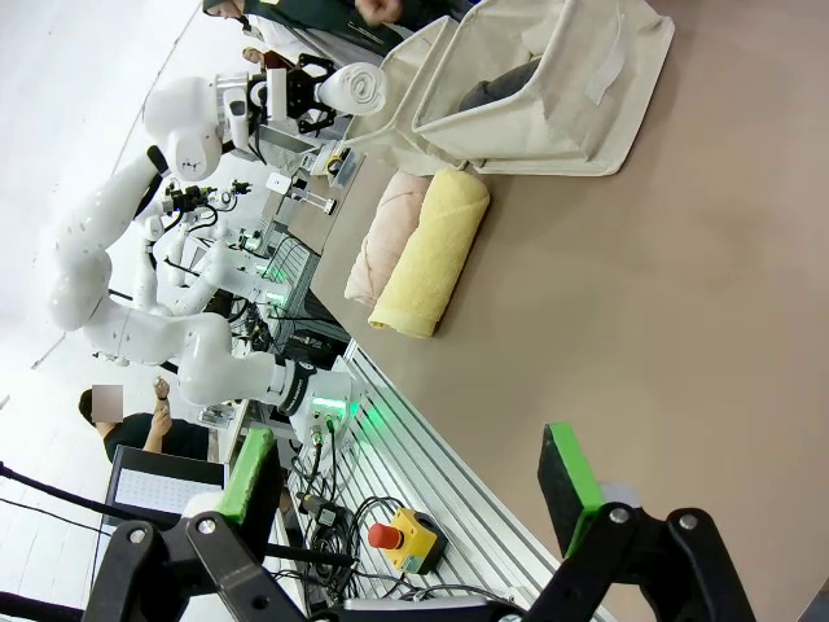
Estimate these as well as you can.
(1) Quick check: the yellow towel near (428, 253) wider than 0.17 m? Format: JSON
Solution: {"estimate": false}
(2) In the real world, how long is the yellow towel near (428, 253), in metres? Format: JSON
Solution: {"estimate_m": 0.212}
